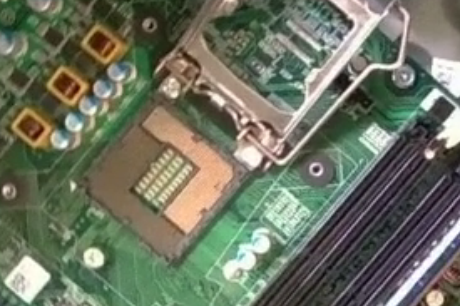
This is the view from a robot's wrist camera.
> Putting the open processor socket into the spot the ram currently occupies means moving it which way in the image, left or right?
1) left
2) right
2)
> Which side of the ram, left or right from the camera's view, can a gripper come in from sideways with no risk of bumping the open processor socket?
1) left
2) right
2)
